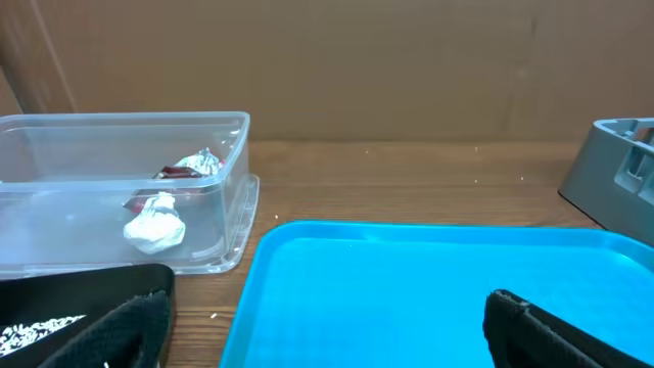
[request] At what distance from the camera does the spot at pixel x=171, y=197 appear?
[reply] The spot at pixel x=171, y=197 sits about 29.1 cm away.
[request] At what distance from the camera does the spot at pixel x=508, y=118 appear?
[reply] The spot at pixel x=508, y=118 sits about 59.8 cm away.
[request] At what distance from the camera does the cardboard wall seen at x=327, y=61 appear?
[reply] The cardboard wall seen at x=327, y=61 sits about 54.6 cm away.
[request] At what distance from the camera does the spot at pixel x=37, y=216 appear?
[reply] The spot at pixel x=37, y=216 sits about 29.5 cm away.
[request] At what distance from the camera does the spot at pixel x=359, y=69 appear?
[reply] The spot at pixel x=359, y=69 sits about 55.2 cm away.
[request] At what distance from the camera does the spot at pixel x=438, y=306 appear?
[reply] The spot at pixel x=438, y=306 sits about 29.1 cm away.
